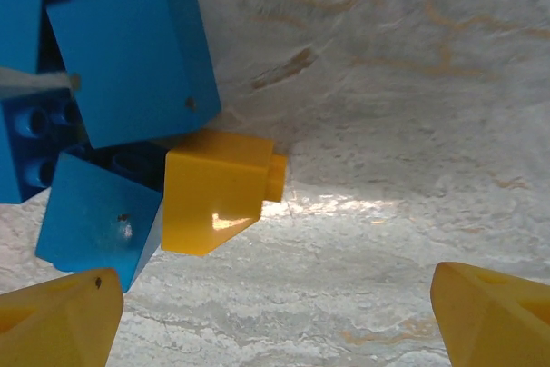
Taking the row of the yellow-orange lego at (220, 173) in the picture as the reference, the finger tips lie below it.
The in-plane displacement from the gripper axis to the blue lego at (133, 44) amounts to 1.4 in left and 2.3 in up.
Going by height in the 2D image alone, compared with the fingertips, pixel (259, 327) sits lower.
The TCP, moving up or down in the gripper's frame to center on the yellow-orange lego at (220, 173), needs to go 0.9 in up.
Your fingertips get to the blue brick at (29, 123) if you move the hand 2.8 in left, 1.4 in up and 1.0 in forward.
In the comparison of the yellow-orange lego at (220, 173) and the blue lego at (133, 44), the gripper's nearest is the yellow-orange lego.
